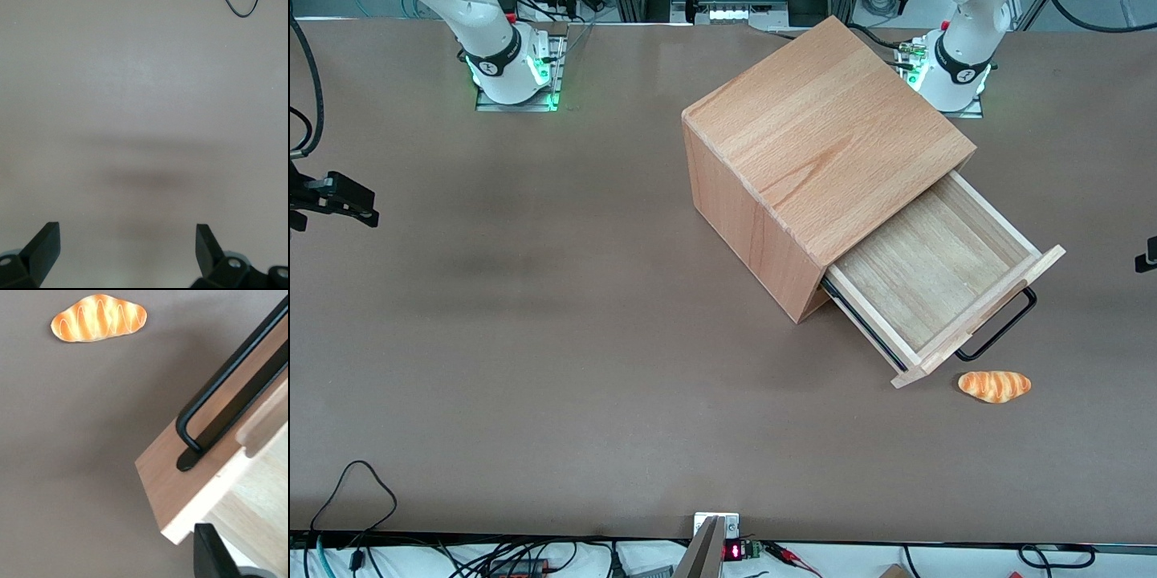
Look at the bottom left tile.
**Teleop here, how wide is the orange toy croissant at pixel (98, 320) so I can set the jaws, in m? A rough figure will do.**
0.07 m

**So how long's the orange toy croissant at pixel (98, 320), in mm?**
136 mm

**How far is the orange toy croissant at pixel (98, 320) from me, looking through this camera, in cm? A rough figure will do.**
53 cm

